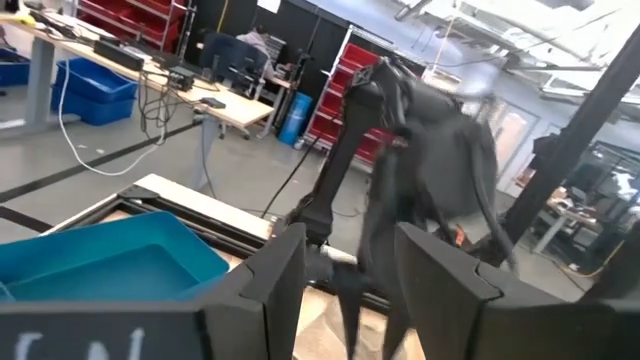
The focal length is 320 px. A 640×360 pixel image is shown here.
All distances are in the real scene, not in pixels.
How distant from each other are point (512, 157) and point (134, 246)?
5.267 meters

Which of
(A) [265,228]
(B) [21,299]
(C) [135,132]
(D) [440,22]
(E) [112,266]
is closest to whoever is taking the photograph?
(B) [21,299]

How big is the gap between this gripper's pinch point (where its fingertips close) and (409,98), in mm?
240

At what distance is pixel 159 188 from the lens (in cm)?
74.4

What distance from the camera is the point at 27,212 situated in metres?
1.617

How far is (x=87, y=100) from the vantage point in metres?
2.588

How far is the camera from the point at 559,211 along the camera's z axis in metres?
4.510

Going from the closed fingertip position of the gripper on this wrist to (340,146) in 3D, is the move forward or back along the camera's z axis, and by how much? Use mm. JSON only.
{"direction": "forward", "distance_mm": 474}

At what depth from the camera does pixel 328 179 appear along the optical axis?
0.604 m

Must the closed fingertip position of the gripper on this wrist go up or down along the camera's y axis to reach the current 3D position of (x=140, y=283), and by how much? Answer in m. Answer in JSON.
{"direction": "down", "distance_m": 0.141}

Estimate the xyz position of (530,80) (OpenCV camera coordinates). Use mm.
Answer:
(2896, -1431, 4470)

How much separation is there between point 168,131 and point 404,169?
3352mm

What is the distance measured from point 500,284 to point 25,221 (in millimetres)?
2119

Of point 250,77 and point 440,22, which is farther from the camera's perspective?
point 440,22

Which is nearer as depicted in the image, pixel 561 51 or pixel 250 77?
pixel 250 77

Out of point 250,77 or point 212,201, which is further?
point 250,77

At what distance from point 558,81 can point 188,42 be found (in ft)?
16.602

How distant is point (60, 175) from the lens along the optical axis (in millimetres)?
1960

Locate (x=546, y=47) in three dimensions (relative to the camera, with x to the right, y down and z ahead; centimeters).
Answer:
(284.7, -172.6, 407.4)

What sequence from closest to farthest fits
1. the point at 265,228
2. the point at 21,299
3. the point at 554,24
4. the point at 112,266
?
the point at 21,299 < the point at 112,266 < the point at 265,228 < the point at 554,24

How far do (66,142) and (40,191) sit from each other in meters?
0.679

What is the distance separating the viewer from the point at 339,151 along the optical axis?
0.586m

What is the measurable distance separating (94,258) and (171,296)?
0.137 meters

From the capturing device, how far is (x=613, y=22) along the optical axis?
356.3 cm

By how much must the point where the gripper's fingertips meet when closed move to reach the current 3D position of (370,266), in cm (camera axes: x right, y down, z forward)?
(3.5, 6.0, 19.6)

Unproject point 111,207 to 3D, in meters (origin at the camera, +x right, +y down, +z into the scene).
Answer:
(-0.407, 0.047, 0.620)

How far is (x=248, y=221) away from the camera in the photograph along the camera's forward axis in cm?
78.9
